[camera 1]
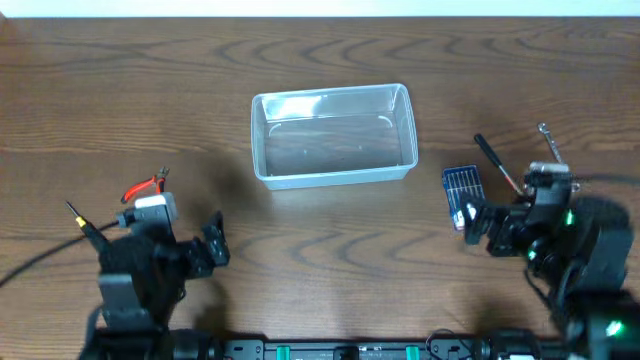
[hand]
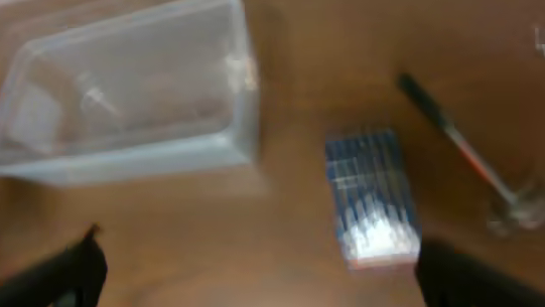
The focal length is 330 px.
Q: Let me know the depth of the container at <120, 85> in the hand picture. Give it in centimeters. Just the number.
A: 45
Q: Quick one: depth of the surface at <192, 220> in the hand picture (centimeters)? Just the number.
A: 37
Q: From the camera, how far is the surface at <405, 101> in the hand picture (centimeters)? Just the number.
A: 35
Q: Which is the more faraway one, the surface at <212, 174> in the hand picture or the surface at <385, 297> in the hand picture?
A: surface at <212, 174> in the hand picture
